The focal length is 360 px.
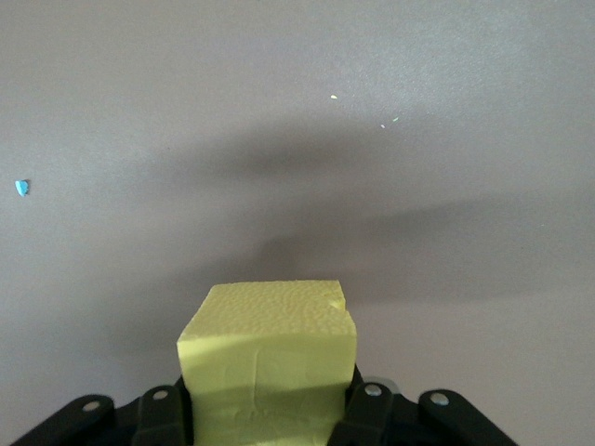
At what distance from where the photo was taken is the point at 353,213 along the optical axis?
24.4 centimetres

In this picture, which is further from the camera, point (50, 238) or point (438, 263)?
point (50, 238)

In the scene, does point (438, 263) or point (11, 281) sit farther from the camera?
point (11, 281)

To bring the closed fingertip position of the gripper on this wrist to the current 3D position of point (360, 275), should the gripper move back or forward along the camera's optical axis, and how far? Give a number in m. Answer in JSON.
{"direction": "forward", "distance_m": 0.092}

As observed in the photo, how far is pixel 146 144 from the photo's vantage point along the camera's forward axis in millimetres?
252

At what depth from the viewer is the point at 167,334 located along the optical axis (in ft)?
0.967

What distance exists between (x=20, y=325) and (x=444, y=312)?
0.356 metres

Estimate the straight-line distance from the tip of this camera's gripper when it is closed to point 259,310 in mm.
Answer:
43

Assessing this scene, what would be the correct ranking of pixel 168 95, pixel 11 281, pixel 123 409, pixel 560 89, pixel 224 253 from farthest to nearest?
pixel 11 281, pixel 224 253, pixel 168 95, pixel 560 89, pixel 123 409

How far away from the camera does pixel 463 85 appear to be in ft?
0.697

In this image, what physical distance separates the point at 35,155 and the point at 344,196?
23.1 cm

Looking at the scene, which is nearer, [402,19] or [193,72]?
[402,19]

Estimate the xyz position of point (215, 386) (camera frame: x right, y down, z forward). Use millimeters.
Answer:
(-27, 53, 116)

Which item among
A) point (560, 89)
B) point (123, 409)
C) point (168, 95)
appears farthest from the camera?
point (168, 95)

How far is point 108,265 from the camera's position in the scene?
28.5cm

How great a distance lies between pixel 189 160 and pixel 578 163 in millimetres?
248

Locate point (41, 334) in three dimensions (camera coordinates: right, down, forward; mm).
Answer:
(-229, 98, 315)

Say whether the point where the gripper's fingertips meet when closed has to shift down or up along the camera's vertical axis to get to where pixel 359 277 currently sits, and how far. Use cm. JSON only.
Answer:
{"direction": "up", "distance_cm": 2.2}

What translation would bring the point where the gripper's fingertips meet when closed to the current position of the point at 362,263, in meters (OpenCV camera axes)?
(0.055, -0.032, 0.090)

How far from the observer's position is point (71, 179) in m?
0.269

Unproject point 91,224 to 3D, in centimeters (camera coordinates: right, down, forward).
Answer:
(-16.1, 0.0, 27.7)

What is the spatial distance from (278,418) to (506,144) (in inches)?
7.91

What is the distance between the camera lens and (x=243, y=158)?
24.5cm

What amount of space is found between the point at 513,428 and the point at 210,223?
277 millimetres

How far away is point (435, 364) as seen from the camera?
26.7 cm

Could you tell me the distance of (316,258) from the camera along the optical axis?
0.845ft

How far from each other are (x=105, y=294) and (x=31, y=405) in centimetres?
16.0
